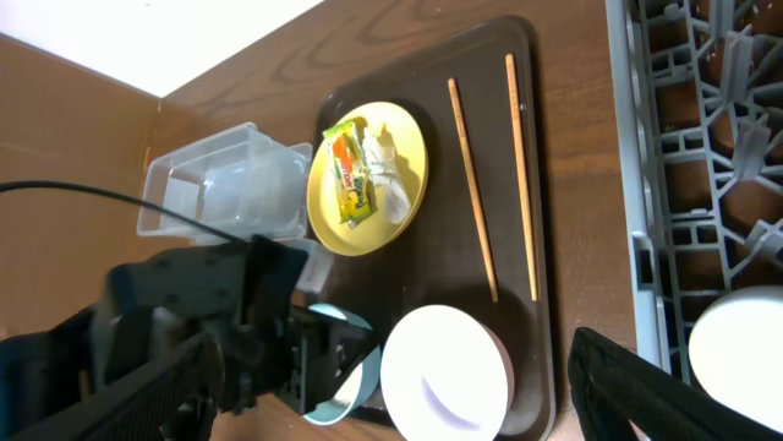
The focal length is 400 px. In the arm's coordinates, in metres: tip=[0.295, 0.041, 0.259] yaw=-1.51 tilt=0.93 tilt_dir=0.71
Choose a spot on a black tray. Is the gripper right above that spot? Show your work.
Black tray: pixel (422, 271)
Spot straight below the gripper: (610, 340)
Error right in the picture ≈ -0.166 m
Error up in the picture ≈ 0.064 m
Picture right, in the arm's axes = (cos(yaw), sin(yaw)) = (cos(-1.51), sin(-1.51)) = (0.061, -0.998)
Picture up, in the arm's axes = (-sin(yaw), cos(yaw)) = (0.998, 0.061)
Move = error right * picture right + error up * picture up = -0.166 * (0.061, -0.998) + 0.064 * (0.998, 0.061) = (0.054, 0.170) m
New position = tip + move = (0.295, 0.041) + (0.054, 0.170) = (0.349, 0.211) m
Distance to move = sqrt(0.054^2 + 0.170^2) = 0.178 m
Lined up (within 0.02 m)? 0.178 >= 0.02, so no
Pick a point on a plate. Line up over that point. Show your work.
Plate: pixel (389, 121)
Spot straight below the gripper: (610, 340)
Error right in the picture ≈ -0.201 m
Error up in the picture ≈ 0.240 m
Picture right, in the arm's axes = (cos(yaw), sin(yaw)) = (cos(-1.51), sin(-1.51)) = (0.061, -0.998)
Picture up, in the arm's axes = (-sin(yaw), cos(yaw)) = (0.998, 0.061)
Move = error right * picture right + error up * picture up = -0.201 * (0.061, -0.998) + 0.240 * (0.998, 0.061) = (0.227, 0.215) m
New position = tip + move = (0.295, 0.041) + (0.227, 0.215) = (0.522, 0.256) m
Distance to move = sqrt(0.227^2 + 0.215^2) = 0.313 m
Lined up to begin with (within 0.02 m)? 0.313 >= 0.02, so no
